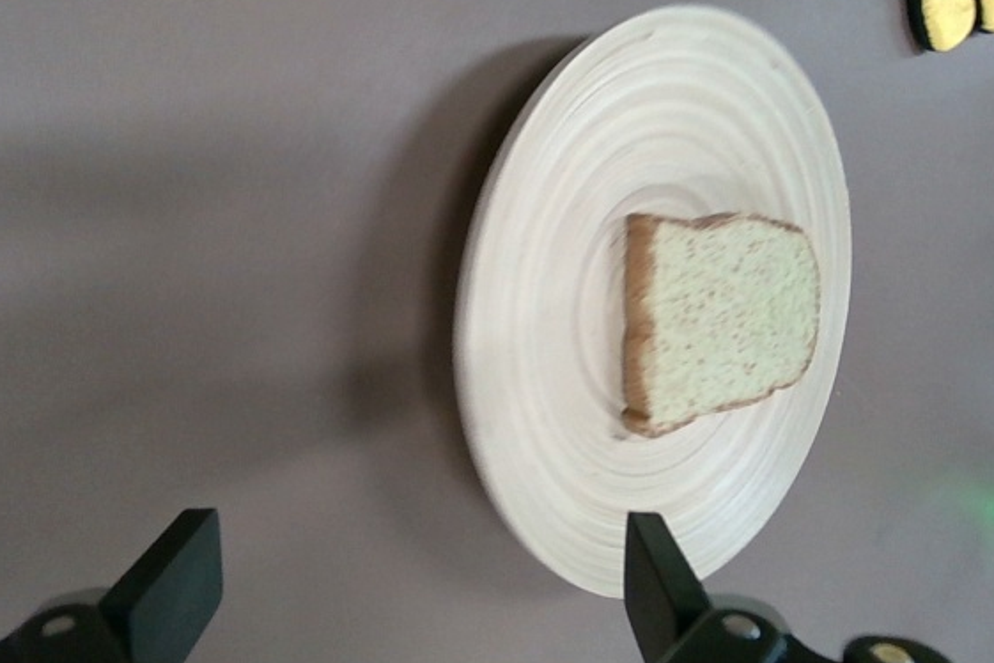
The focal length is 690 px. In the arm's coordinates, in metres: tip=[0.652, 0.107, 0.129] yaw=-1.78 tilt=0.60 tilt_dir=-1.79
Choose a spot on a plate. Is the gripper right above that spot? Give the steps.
Plate: at (683, 116)
Going straight down, the gripper lands at: (257, 429)
Error right in the picture ~ 0.219 m
Error up in the picture ~ 0.131 m
Picture right, in the arm's axes = (cos(yaw), sin(yaw)) = (cos(-1.78), sin(-1.78)) = (-0.208, -0.978)
Picture up, in the arm's axes = (-sin(yaw), cos(yaw)) = (0.978, -0.208)
Move = error right * picture right + error up * picture up = 0.219 * (-0.208, -0.978) + 0.131 * (0.978, -0.208) = (0.083, -0.241) m
Target = tip + move = (0.652, 0.107) + (0.083, -0.241) = (0.735, -0.134) m
Length of the move = sqrt(0.083**2 + (-0.241)**2) = 0.255 m
Lined up (within 0.02 m)? 0.255 >= 0.02, so no
